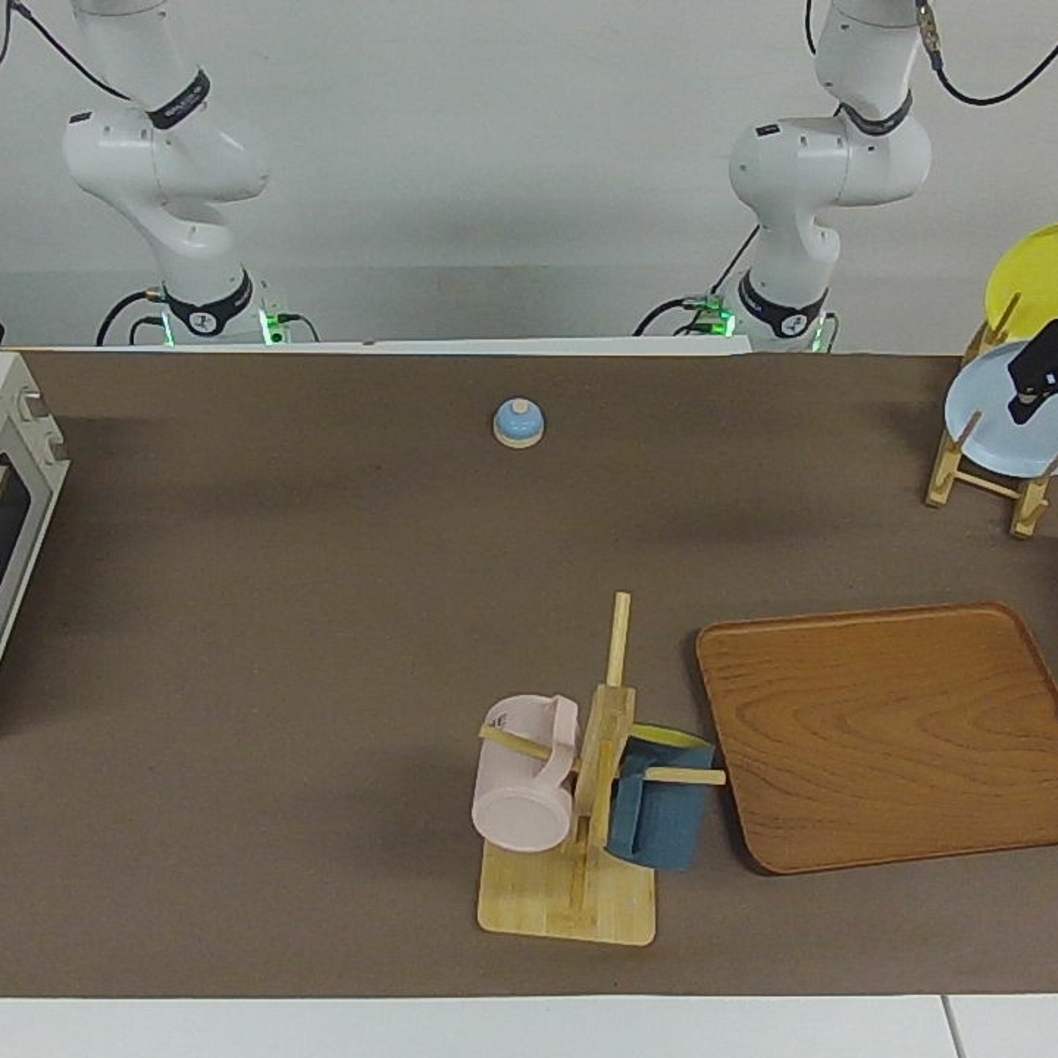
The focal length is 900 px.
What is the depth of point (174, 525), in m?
1.074
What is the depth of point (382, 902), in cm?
82.9
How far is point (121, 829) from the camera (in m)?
0.864
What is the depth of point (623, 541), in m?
1.071
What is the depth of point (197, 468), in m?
1.123
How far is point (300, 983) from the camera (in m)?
0.788
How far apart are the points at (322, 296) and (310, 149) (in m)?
0.343
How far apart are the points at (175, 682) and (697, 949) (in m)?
0.579
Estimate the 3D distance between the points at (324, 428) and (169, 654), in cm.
35.4
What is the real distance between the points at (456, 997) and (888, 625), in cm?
59.8
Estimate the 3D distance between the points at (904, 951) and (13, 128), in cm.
180.4
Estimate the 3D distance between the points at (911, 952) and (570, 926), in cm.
30.5
